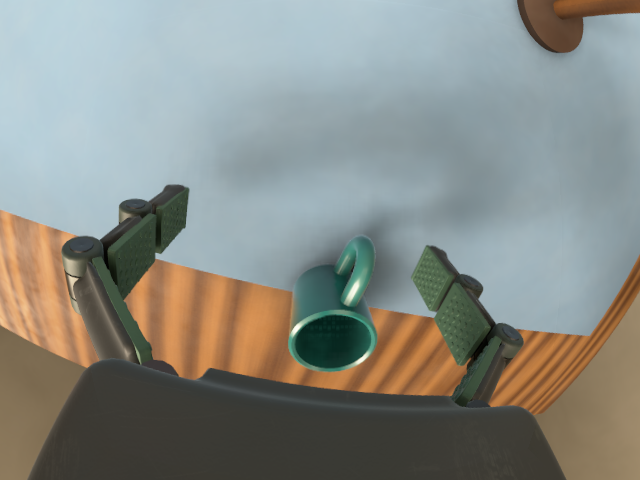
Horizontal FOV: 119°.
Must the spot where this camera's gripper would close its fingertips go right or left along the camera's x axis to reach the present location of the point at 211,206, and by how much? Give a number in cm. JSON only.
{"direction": "left", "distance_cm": 6.7}

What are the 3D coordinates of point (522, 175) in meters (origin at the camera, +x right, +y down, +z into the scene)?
(0.158, -0.050, 0.201)

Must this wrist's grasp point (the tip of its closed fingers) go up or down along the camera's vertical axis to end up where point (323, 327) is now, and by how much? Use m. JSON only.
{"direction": "down", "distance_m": 0.069}

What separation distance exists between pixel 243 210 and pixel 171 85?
0.319ft

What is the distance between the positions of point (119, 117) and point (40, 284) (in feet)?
0.731

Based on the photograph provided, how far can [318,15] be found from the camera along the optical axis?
15.0cm

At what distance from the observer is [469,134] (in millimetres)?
187

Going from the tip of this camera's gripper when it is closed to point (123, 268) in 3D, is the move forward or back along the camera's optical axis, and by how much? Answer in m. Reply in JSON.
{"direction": "back", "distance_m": 0.074}

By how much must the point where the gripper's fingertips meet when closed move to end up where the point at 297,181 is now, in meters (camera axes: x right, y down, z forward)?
(-0.008, -0.035, 0.026)

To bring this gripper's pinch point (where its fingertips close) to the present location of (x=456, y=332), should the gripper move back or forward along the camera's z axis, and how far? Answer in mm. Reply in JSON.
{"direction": "back", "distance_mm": 42}

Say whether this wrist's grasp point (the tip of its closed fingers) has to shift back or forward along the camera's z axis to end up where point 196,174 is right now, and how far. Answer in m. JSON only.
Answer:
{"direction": "forward", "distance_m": 0.019}

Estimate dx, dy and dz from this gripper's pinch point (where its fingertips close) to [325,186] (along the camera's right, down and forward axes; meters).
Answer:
(0.010, -0.033, 0.029)

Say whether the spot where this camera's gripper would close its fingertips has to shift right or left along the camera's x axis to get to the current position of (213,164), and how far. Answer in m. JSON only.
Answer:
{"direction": "left", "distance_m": 0.062}

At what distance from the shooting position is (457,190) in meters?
0.205

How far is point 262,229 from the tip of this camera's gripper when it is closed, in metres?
0.052

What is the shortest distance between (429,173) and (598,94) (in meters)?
0.190

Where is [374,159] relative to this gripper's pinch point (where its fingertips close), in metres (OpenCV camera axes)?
(0.042, -0.050, 0.023)

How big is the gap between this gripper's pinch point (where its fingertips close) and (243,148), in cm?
7.1

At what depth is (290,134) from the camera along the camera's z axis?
18.3 centimetres

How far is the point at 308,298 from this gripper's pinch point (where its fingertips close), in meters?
0.043
